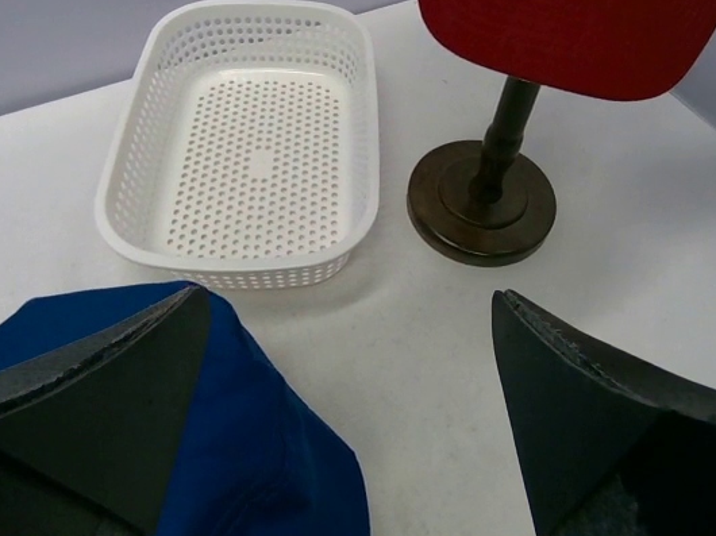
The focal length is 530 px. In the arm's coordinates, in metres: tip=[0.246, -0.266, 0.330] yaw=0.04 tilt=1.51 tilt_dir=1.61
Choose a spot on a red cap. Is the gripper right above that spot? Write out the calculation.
Red cap: at (599, 2)
Going straight down, the gripper lands at: (341, 464)
Offset right in the picture: about 0.114 m
Offset up in the picture: about 0.171 m
Picture right, in the arm's axes = (cos(yaw), sin(yaw)) = (cos(0.04), sin(0.04)) = (0.999, 0.040)
Picture up, in the arm's axes = (-sin(yaw), cos(yaw)) = (-0.040, 0.999)
Move = offset right * picture right + offset up * picture up = 0.114 * (0.999, 0.040) + 0.171 * (-0.040, 0.999) = (0.107, 0.175) m
Target = tip + move = (0.246, -0.266) + (0.107, 0.175) = (0.353, -0.091) m
Distance to move = sqrt(0.107^2 + 0.175^2) = 0.205 m
Lined up (within 0.02 m)? 0.205 >= 0.02, so no
